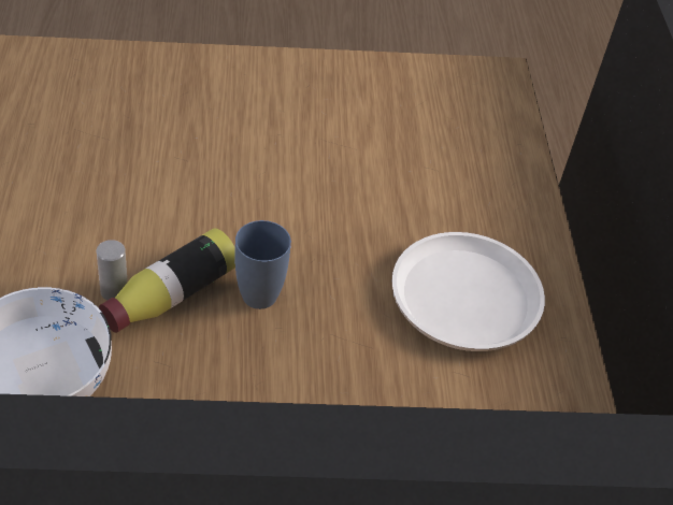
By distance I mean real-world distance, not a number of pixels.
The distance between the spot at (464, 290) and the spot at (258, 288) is 20.9 cm.
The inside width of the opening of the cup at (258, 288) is 4.9 cm.
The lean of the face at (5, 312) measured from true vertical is 13°.
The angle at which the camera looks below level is 47°.
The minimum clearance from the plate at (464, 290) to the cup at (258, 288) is 10.5 cm.
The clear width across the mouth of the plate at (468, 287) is 13.9 cm.
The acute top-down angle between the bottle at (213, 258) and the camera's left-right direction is 44°.
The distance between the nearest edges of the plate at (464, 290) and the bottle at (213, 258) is 15.0 cm.
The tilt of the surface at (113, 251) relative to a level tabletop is 1°.
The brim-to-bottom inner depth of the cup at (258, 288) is 7.1 cm.
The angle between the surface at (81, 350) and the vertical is 90°.
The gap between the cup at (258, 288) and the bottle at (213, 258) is 1.0 cm.
